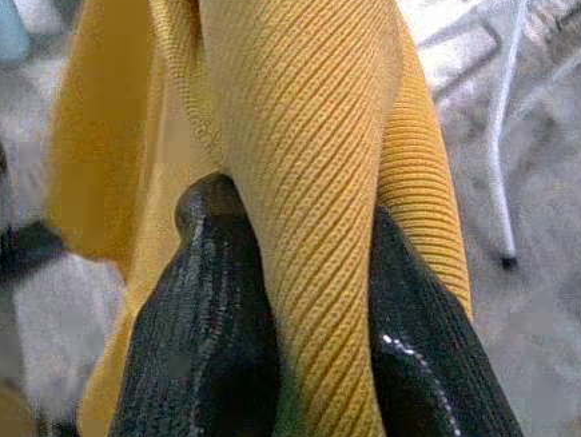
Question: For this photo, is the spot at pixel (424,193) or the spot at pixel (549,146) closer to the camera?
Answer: Of the two, the spot at pixel (424,193) and the spot at pixel (549,146), the one nearest the camera is the spot at pixel (424,193).

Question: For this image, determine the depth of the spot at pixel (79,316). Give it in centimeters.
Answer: The camera sees the spot at pixel (79,316) at a depth of 83.8 centimeters.

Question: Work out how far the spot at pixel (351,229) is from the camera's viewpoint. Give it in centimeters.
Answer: The camera is separated from the spot at pixel (351,229) by 6.1 centimeters.

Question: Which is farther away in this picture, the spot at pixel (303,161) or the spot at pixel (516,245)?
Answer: In terms of distance to the camera, between the spot at pixel (303,161) and the spot at pixel (516,245) the larger belongs to the spot at pixel (516,245).

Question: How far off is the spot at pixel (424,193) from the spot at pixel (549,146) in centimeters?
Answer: As the crow flies, the spot at pixel (549,146) to the spot at pixel (424,193) is 118.1 centimeters.

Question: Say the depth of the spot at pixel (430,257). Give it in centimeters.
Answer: Along the camera's viewing axis, the spot at pixel (430,257) is 8.1 centimeters out.

